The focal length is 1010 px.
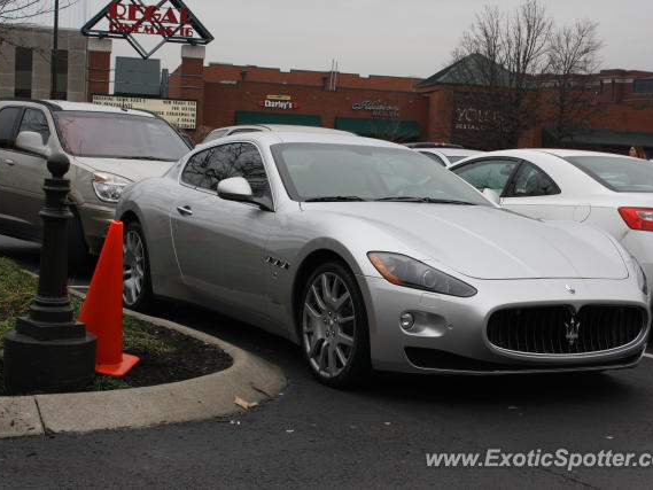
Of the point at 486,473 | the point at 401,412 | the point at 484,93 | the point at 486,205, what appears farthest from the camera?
the point at 484,93

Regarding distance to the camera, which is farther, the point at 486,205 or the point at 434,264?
the point at 486,205

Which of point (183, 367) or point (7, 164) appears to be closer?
point (183, 367)

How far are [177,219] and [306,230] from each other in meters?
1.63

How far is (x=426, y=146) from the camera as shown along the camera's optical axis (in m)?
22.7

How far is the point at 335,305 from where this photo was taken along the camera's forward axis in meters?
5.45

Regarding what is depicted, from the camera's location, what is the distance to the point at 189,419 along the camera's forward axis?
4.73 meters

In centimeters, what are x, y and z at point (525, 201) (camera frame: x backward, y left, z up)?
(-854, -168, 37)

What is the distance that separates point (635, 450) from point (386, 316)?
1.35 m

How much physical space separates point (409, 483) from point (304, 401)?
4.40 ft

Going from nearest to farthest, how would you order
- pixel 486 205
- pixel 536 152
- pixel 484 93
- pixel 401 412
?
pixel 401 412 < pixel 486 205 < pixel 536 152 < pixel 484 93

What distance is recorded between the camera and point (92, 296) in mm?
5349

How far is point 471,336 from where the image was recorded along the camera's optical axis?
16.2 feet

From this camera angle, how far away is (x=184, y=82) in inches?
2238

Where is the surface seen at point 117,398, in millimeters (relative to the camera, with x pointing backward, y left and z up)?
(-4707, 973, -716)

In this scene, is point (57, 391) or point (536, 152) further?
point (536, 152)

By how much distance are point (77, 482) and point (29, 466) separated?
10.4 inches

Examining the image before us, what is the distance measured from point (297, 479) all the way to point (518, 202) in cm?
513

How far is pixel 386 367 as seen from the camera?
17.1 ft

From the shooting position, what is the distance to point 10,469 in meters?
3.87

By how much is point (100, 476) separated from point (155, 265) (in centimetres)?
359

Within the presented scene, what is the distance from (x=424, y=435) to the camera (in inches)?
183

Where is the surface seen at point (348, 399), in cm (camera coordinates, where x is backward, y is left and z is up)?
(-526, -11, -81)
